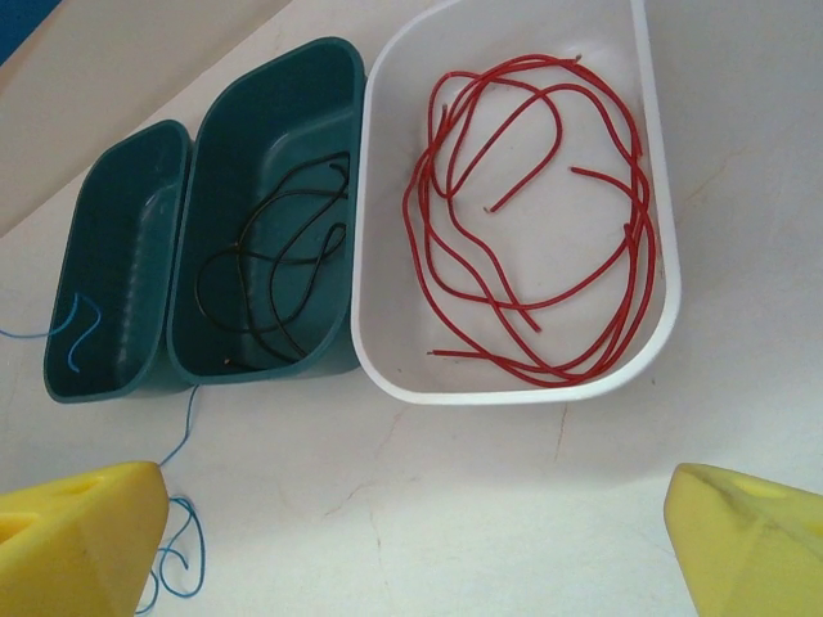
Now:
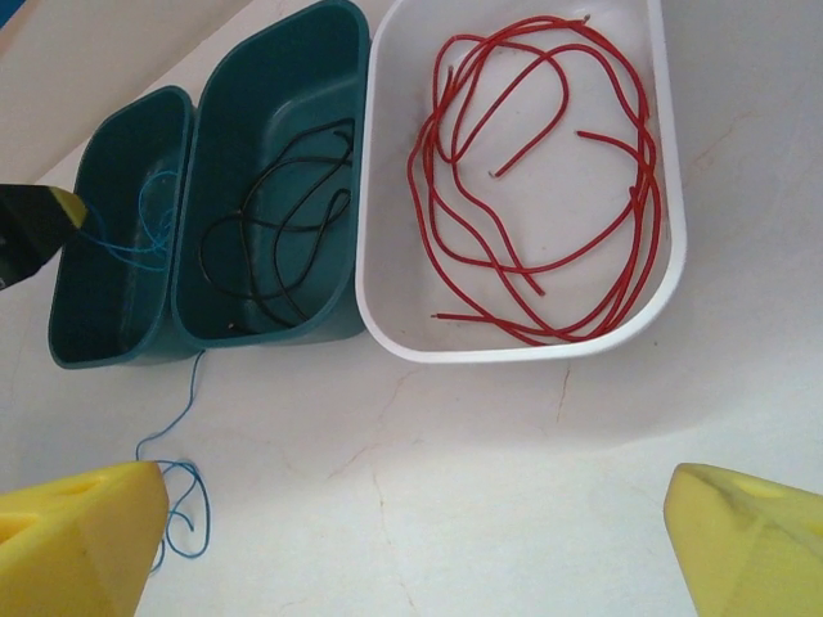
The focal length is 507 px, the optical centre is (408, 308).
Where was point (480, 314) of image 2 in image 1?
[476, 350]
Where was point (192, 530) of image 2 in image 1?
[186, 568]
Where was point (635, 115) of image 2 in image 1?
[628, 152]
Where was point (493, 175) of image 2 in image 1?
[488, 210]
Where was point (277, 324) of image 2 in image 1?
[273, 357]
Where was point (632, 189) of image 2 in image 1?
[626, 226]
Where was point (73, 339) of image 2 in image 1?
[69, 372]
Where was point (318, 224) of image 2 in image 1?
[314, 257]
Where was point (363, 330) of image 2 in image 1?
[358, 367]
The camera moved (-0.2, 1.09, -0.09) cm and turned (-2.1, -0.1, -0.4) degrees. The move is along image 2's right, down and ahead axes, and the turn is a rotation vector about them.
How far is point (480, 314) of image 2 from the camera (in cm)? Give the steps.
In image 1: (476, 350)
Lens distortion: small
With the camera's turn undone = (476, 350) rotated by (2.1, 0.1, 0.4) degrees = (477, 332)
Disparity in y = 332 − 314 = 18 px
Pixels from centre = 332 − 308 = 24 px
Depth = (focal length × move down − pixels from centre × move ahead) ÷ disparity = (507 × 1.09 − 24 × (-0.09)) ÷ 18 = (552.63 − (-2.16)) ÷ 18 = 554.79 ÷ 18 = 30.8 cm
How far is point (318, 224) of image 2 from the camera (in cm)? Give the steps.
In image 1: (314, 257)
Lens distortion: small
With the camera's turn undone = (314, 257) rotated by (2.1, 0.1, 0.4) degrees = (315, 238)
Disparity in y = 238 − 224 = 14 px
Pixels from centre = 238 − 308 = -70 px
Depth = (focal length × move down − pixels from centre × move ahead) ÷ disparity = (507 × 1.09 − (-70) × (-0.09)) ÷ 14 = (552.63 − 6.3) ÷ 14 = 546.33 ÷ 14 = 39.0 cm
